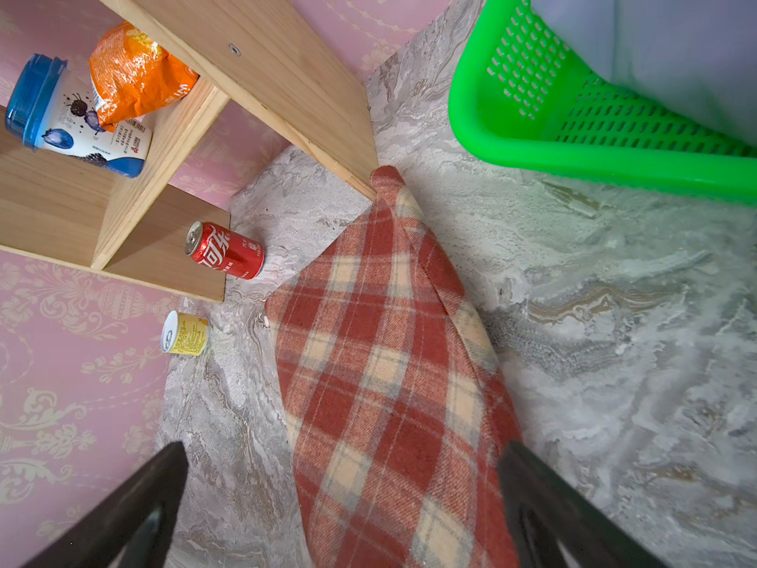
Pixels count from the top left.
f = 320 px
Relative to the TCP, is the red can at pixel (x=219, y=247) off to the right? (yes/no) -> no
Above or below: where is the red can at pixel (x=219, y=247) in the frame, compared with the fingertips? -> above
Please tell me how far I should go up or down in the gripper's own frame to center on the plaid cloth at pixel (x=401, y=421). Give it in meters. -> down 0.148 meters
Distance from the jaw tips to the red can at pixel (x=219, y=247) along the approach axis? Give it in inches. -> 15.7 inches
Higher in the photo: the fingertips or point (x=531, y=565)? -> the fingertips
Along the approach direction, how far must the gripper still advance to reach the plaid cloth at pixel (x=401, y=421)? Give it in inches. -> 5.6 inches
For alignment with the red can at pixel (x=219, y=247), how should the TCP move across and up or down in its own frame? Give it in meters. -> left 0.186 meters, down 0.091 meters
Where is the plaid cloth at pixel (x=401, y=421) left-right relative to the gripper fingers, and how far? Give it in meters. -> right 0.057 meters
